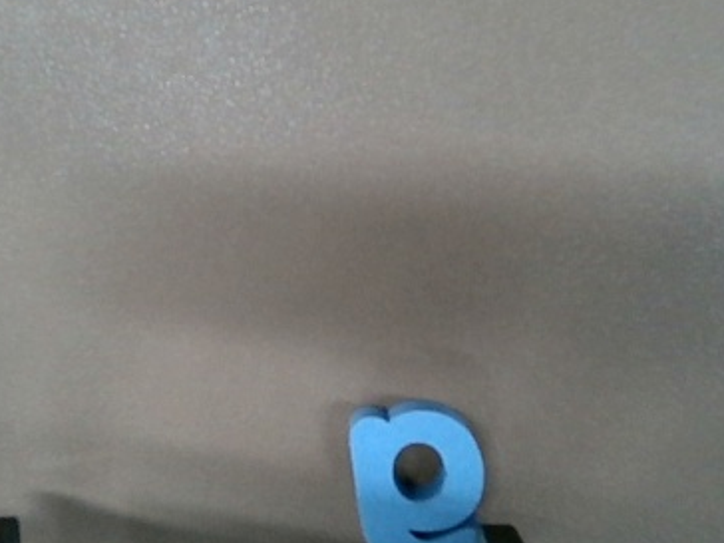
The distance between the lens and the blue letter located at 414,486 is 6.0 inches.
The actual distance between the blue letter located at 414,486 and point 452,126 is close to 2.7 inches.
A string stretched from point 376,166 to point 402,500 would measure 2.5 inches.
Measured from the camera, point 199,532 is 6.1 inches away.
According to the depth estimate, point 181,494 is 6.0 inches from the camera.
